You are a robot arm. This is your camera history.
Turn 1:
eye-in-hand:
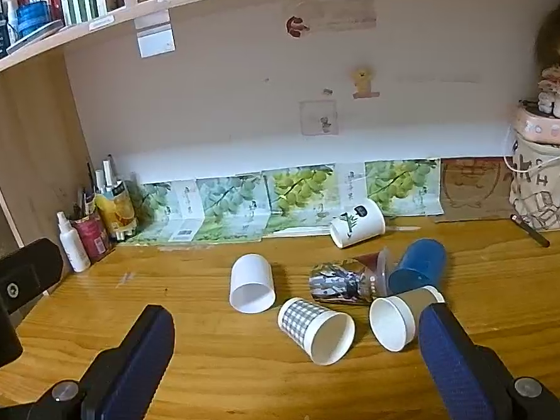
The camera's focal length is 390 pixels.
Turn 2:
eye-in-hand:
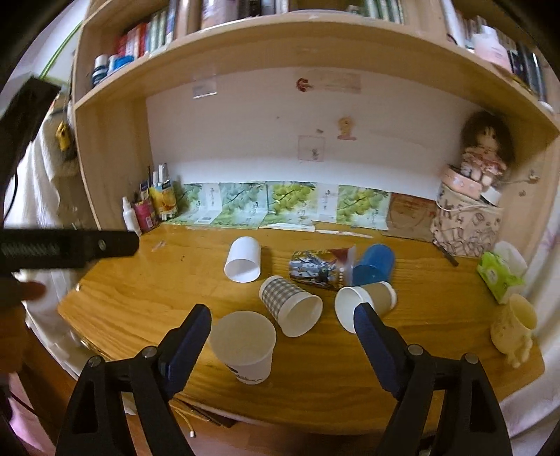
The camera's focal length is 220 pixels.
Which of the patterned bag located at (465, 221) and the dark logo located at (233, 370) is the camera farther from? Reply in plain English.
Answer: In this photo, of the patterned bag located at (465, 221) and the dark logo located at (233, 370), the more distant one is the patterned bag.
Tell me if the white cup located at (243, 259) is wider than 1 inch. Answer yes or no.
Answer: yes
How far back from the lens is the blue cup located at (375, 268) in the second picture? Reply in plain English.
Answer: The blue cup located at (375, 268) in the second picture appears at a camera distance of 13.6 inches.
